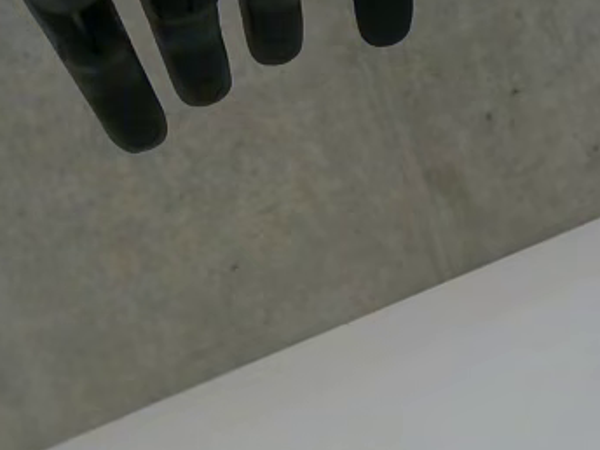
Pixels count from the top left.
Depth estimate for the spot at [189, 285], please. About 0.709 metres
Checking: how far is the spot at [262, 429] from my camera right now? About 0.531 metres
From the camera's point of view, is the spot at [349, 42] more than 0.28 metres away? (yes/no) Yes
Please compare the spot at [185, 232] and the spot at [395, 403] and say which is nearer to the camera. The spot at [395, 403]
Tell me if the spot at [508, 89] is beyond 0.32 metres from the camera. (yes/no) Yes
